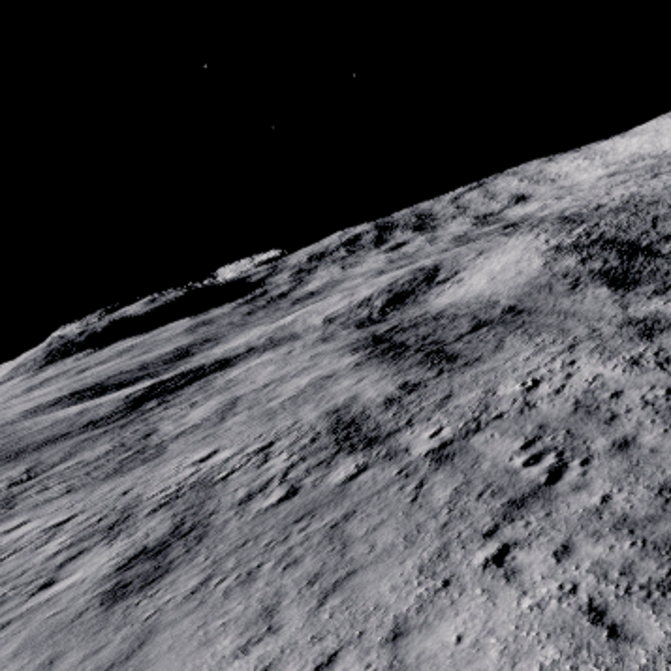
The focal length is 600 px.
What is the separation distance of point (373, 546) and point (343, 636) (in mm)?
2911

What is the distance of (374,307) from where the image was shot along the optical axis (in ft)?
185

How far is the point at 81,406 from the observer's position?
5387 cm

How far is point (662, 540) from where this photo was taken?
31.0ft

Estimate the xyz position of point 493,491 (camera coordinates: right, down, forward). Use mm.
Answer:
(3393, 3264, 13359)

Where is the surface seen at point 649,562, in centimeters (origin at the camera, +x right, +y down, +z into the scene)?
(450, 319, 902)

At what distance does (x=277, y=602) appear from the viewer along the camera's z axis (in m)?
12.0

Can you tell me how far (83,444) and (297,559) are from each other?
28.0m

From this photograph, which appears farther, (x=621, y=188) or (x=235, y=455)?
(x=621, y=188)

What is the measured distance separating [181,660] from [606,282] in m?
29.9

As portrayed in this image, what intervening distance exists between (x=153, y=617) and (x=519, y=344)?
18103 millimetres

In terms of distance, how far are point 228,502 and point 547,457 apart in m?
9.74

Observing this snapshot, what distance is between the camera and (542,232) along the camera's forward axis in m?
58.5

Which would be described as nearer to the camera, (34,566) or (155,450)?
(34,566)

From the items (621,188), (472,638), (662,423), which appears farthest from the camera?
(621,188)

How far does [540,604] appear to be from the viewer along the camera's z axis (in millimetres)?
8999

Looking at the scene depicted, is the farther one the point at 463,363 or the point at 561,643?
the point at 463,363

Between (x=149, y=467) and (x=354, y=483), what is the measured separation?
1338 cm

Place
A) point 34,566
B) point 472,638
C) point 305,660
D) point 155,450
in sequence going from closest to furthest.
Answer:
point 472,638
point 305,660
point 34,566
point 155,450

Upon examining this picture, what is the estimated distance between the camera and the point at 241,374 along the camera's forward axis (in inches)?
1688

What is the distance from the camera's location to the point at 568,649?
789cm

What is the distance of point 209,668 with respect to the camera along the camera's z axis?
35.0 feet

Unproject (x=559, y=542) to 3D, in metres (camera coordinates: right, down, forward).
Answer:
(3.74, 3.38, 10.49)
